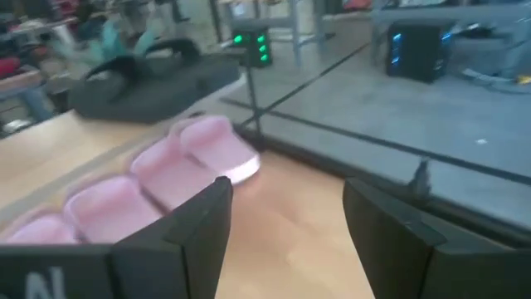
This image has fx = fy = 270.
<question>Give me the range from the camera to the pink slide at pixel 109,210. Use a full sentence.</question>
<answer>The depth of the pink slide at pixel 109,210 is 40.1 cm.</answer>
<question>Which way to the pink slide at pixel 109,210 from the tool tip, left or right? Use a full sentence.</question>
<answer>To reach the pink slide at pixel 109,210, the hand has to go left.</answer>
<question>Is the pink slide at pixel 109,210 higher or lower than the gripper's aim point in the wrist camera, and by what distance? Use a full sentence.</question>
<answer>Looking through the wrist camera, the vertical separation between the gripper's forward line and the pink slide at pixel 109,210 is 17.1 cm down.</answer>
